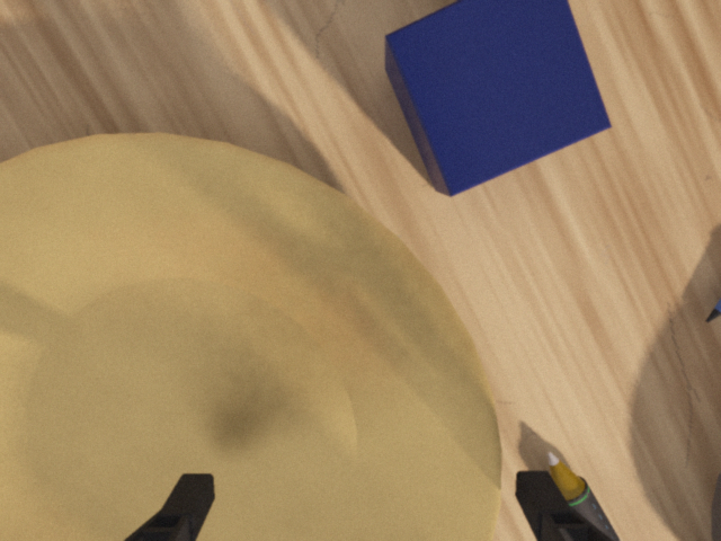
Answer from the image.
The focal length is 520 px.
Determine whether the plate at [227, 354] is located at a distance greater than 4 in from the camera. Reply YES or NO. YES
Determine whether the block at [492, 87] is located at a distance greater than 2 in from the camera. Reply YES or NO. YES
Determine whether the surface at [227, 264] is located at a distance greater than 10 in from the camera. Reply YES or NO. NO
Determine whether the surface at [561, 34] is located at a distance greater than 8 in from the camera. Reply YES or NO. NO
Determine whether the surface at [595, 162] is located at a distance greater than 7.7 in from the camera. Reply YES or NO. NO
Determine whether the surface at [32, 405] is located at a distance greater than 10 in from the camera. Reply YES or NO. NO
